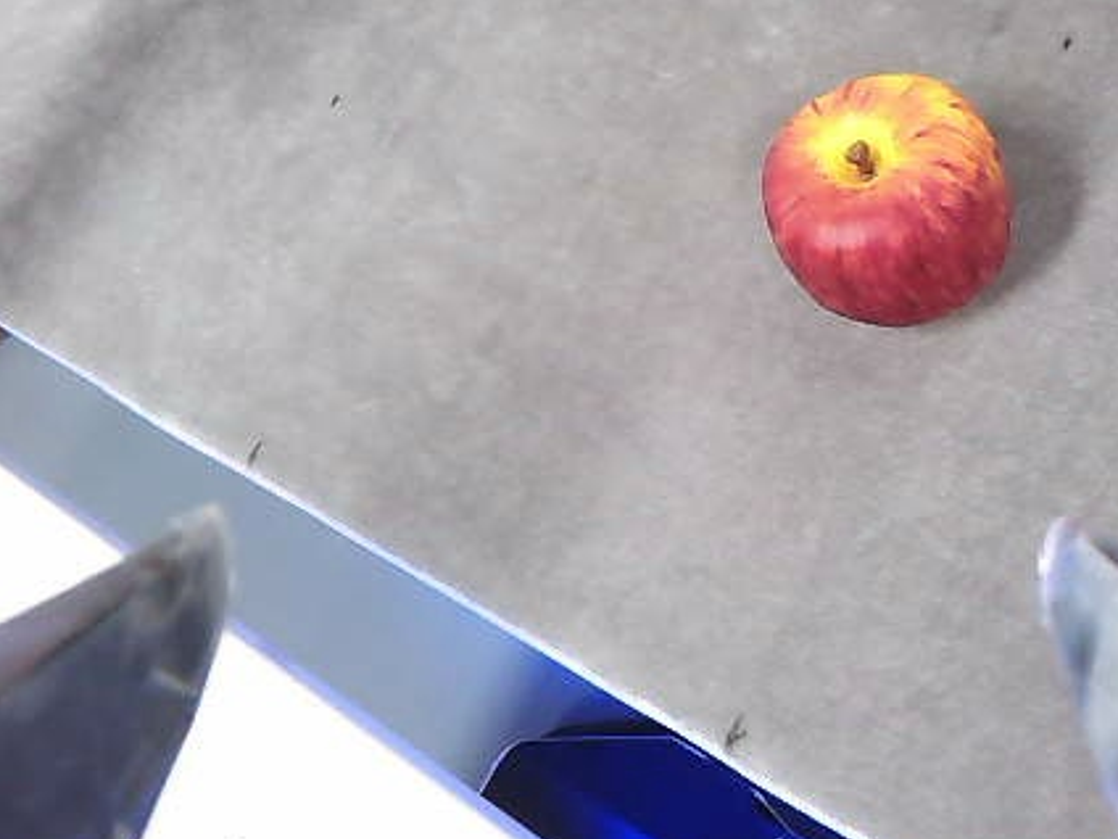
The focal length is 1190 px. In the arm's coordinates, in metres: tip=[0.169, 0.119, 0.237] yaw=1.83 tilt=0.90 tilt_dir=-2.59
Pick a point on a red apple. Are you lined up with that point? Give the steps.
Red apple: pixel (887, 199)
Where the gripper would land if it went straight down: (920, 787)
Gap right in the image ≈ 0.014 m (as if seen from straight overhead; perspective puts the point's pixel left of the landing spot)
Gap up in the image ≈ 0.145 m
Image right, in the arm's axes = (cos(yaw), sin(yaw)) = (cos(1.83), sin(1.83)) = (-0.256, 0.967)
Image up, in the arm's axes = (-sin(yaw), cos(yaw)) = (-0.967, -0.256)
Move = gap right × image right + gap up × image up = 0.014 × (-0.256, 0.967) + 0.145 × (-0.967, -0.256) = (-0.144, -0.024) m
Goal = tip + move = (0.169, 0.119) + (-0.144, -0.024) = (0.025, 0.095) m
Distance to move = √((-0.144)² + (-0.024)²) = 0.146 m
Lined up (within 0.02 m)? 0.146 ≥ 0.02, so no
